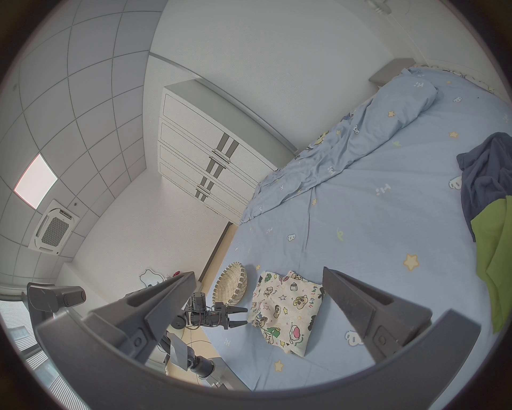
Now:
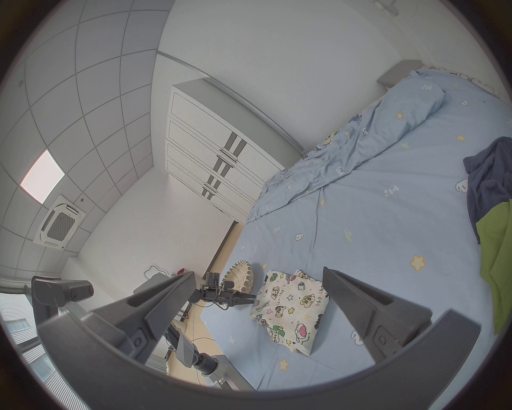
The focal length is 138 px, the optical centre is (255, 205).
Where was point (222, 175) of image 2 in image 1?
[215, 177]
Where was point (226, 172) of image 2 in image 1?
[219, 173]
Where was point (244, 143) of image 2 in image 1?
[236, 144]
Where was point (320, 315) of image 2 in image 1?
[313, 316]
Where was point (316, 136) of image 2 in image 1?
[308, 136]
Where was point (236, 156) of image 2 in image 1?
[228, 157]
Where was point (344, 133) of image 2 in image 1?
[335, 133]
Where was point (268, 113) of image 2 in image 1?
[260, 113]
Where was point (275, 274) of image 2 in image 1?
[269, 274]
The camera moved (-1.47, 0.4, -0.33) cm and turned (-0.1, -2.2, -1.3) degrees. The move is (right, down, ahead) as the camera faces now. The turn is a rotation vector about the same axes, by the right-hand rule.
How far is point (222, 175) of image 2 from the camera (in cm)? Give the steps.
In image 1: (215, 177)
Lens distortion: small
Without the rotation = (215, 177) rotated by (0.1, 2.2, 1.3) degrees = (221, 176)
Disparity in x = 221 − 222 = -1 px, too small to triangulate
Depth by eye ≈ 182.7 cm
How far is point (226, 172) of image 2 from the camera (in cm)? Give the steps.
In image 1: (219, 173)
Lens distortion: small
Without the rotation = (219, 173) rotated by (0.1, 2.2, 1.3) degrees = (225, 172)
Disparity in x = 225 − 226 = -1 px, too small to triangulate
Depth by eye ≈ 175.1 cm
